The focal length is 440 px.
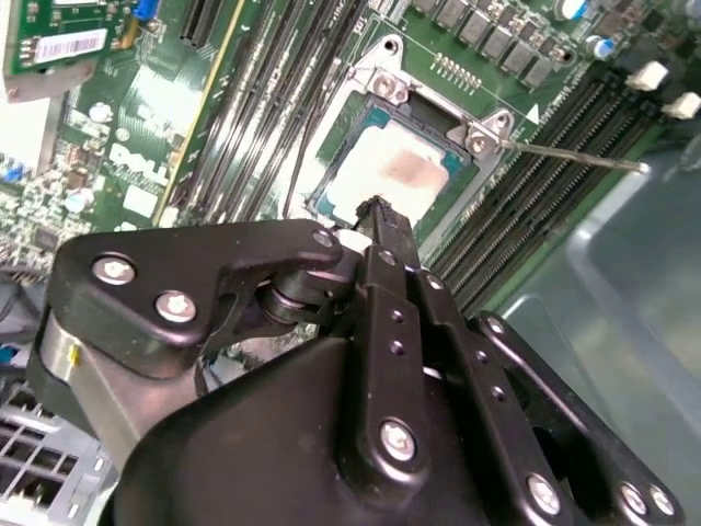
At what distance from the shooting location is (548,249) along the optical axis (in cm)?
21.6

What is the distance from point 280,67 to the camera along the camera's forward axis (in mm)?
172

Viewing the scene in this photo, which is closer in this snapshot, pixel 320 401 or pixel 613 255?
pixel 320 401

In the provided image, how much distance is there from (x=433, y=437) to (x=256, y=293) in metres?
0.06

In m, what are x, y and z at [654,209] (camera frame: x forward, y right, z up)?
(0.180, 0.128, 0.021)

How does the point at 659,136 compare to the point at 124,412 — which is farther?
the point at 659,136

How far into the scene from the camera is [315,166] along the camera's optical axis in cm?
19.3

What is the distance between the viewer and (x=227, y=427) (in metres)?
0.06

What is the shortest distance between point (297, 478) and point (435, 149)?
5.99 inches

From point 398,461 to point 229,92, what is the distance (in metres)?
0.16

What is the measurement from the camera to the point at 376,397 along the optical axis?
7.0 cm

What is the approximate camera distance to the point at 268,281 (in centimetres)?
11.3

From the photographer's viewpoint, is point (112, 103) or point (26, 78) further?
point (112, 103)

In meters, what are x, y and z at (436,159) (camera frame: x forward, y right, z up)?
(0.186, 0.037, 0.043)

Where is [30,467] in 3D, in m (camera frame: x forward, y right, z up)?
(0.222, -0.165, -0.108)

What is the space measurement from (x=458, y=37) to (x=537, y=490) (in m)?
0.16

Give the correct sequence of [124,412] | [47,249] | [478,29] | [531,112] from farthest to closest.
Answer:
[47,249] > [531,112] > [478,29] > [124,412]

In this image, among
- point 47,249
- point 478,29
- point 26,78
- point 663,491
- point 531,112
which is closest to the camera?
point 663,491

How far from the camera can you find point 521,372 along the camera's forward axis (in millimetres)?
111

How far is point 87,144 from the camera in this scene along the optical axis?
19.2cm

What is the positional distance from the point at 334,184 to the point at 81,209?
12.4cm

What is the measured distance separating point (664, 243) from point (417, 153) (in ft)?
0.34

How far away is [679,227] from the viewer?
0.17 meters
